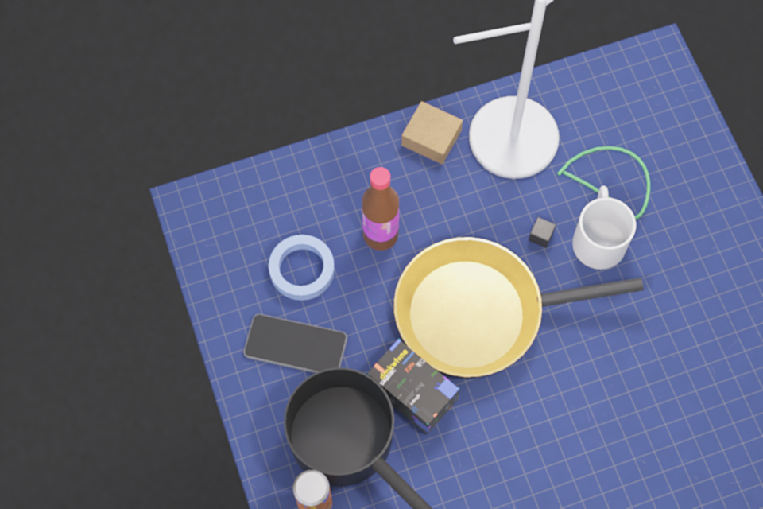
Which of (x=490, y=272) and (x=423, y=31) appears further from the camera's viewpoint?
(x=423, y=31)

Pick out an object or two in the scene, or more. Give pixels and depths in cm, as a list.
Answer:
- cube [542,232]: 219.7 cm

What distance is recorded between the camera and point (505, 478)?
2.077 meters

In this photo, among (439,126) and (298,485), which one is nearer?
(298,485)

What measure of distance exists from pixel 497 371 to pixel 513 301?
12.3 cm

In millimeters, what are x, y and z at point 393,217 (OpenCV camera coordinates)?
(19, -60, 2111)

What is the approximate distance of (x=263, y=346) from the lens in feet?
7.056

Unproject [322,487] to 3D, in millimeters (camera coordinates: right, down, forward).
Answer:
(-88, 344, 1938)

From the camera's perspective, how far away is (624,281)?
2.128 m

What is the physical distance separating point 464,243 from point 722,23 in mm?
1599

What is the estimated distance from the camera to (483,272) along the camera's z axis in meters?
2.202

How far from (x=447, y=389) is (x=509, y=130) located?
0.501 metres

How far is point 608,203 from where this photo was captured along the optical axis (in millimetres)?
2171

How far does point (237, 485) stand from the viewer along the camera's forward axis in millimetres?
3010

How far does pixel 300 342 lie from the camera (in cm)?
215.3

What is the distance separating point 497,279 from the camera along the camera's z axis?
2.197m

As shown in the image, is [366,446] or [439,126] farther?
[439,126]

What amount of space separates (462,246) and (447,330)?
144 mm
